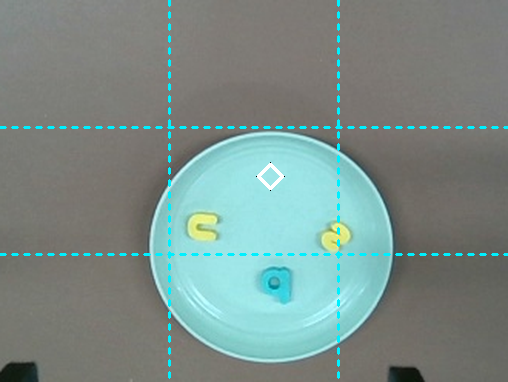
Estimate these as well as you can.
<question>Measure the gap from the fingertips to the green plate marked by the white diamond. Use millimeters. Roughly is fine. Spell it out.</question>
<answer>Three hundred thirty-five millimetres</answer>
